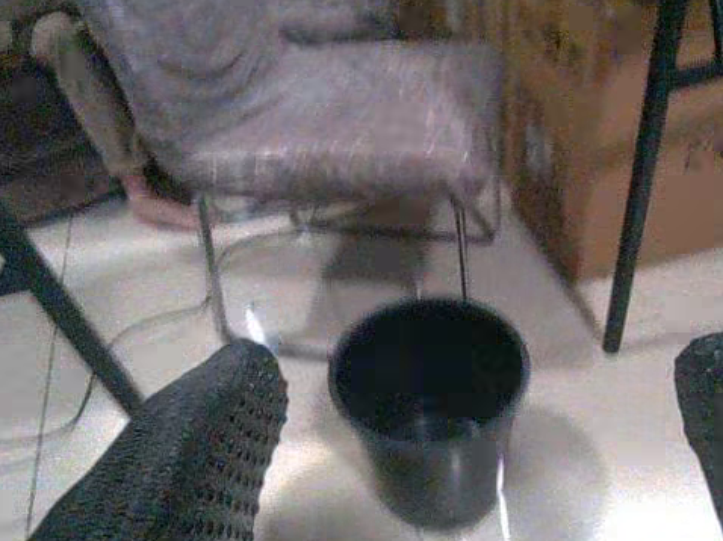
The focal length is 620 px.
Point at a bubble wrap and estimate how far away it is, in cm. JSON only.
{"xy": [244, 112], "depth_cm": 83.1}
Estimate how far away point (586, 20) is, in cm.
84.0
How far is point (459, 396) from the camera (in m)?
0.883
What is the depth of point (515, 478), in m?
0.863
